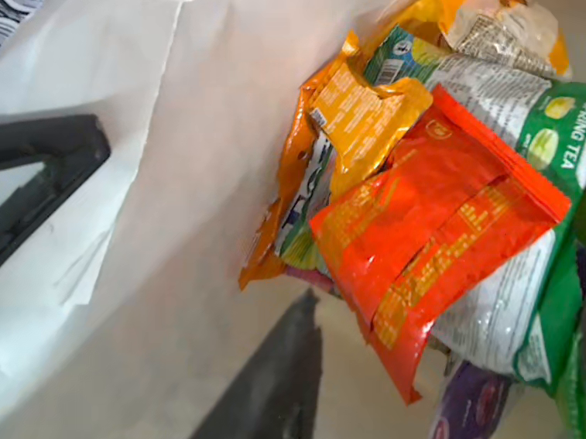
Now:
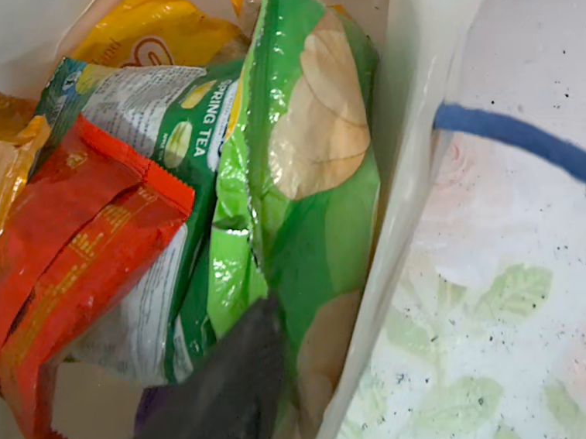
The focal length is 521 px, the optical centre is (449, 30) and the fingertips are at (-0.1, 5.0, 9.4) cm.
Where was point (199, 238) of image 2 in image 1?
[562, 248]
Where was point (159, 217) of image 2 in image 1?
[532, 214]
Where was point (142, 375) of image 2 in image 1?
[487, 357]
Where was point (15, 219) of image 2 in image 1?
[403, 168]
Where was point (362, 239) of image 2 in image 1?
out of view
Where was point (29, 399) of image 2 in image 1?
[411, 347]
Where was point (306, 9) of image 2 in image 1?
out of view
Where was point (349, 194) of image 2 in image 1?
out of view
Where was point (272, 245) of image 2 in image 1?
out of view
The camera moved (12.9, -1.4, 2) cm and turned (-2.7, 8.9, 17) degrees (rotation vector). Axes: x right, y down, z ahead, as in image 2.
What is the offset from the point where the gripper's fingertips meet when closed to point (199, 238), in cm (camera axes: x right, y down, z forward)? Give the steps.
In image 1: (562, 248)
Lens distortion: small
Without the rotation = (562, 248) rotated by (2.7, -8.9, -17) degrees = (531, 185)
Parallax in x = 531 - 199 = 332 px
Pixels from centre = 531 - 449 = 82 px
Depth = (focal length * move right - pixels from centre * move ahead) / parallax = (521 * 12.9 - 82 * 2) / 332 = (6720.9 - 164) / 332 = 6556.9 / 332 = 19.7 cm
Right of the camera ≈ -9.5 cm
Down from the camera ≈ 7.3 cm
Offset = (right, down, depth) - fingertips = (-9.5, 7.3, 19.7) - (-0.1, 5.0, 9.4) = (-9.4, 2.3, 10.3) cm
Would closing now pinch that exact spot? no
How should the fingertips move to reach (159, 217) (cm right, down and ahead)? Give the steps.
In image 1: (532, 214)
Lens distortion: small
Without the rotation = (532, 214) rotated by (2.7, -8.9, -17) degrees = (496, 164)
Parallax in x = 496 - 159 = 337 px
Pixels from centre = 496 - 449 = 47 px
Depth = (focal length * move right - pixels from centre * move ahead) / parallax = (521 * 12.9 - 47 * 2) / 337 = (6720.9 - 94) / 337 = 6626.9 / 337 = 19.7 cm
Right of the camera ≈ -10.9 cm
Down from the camera ≈ 6.6 cm
Offset = (right, down, depth) - fingertips = (-10.9, 6.6, 19.7) - (-0.1, 5.0, 9.4) = (-10.8, 1.6, 10.3) cm
Would closing now pinch that exact spot? no
